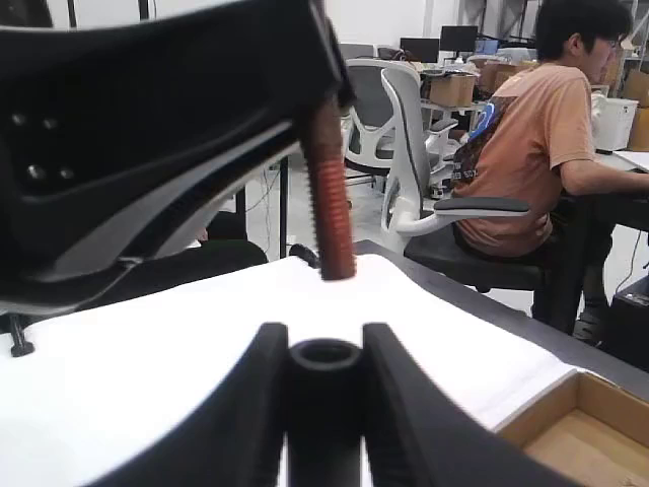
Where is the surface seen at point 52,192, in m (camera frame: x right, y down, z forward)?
(-0.058, -0.006, 0.107)

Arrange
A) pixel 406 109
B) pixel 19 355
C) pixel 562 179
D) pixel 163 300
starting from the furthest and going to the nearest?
pixel 406 109
pixel 562 179
pixel 163 300
pixel 19 355

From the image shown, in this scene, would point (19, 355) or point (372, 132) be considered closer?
point (19, 355)

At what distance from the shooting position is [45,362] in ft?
1.727

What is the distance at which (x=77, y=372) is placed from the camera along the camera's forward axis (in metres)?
0.514

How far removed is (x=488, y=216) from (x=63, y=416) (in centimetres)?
115.0

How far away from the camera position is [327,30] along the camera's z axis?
105mm

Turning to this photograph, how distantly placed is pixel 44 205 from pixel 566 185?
4.422 feet

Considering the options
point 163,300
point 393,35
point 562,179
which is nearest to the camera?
point 163,300

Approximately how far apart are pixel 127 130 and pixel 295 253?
0.712 m

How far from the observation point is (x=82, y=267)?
0.109 m

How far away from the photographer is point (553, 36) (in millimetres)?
1375

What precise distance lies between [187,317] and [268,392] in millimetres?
567

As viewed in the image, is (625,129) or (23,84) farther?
(625,129)

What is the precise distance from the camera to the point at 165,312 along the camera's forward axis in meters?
0.627

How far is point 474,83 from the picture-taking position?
3.199m

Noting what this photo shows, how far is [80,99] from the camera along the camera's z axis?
10.8 cm

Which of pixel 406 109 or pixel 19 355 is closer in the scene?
pixel 19 355

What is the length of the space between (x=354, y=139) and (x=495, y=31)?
3.552 metres

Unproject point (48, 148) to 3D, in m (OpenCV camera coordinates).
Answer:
(-0.060, -0.016, 0.109)

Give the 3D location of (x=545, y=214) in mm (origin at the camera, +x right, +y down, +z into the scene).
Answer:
(619, -18, 1408)

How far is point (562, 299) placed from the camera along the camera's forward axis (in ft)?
4.643

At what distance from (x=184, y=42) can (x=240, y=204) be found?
2.054m
